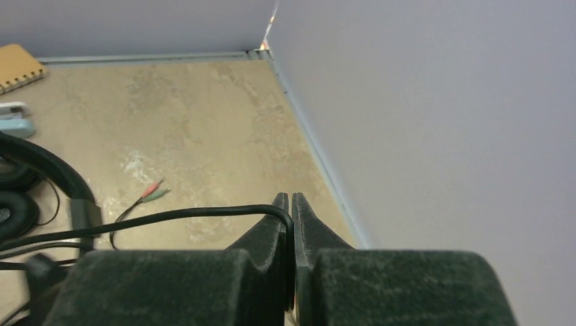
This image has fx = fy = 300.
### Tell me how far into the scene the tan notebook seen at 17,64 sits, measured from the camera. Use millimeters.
499 mm

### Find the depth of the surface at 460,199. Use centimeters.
41.6 cm

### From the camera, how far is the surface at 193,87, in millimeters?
622 mm

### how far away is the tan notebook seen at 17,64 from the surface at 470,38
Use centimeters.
70.7 cm

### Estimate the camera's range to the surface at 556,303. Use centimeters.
34.4 cm

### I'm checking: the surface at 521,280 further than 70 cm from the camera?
no

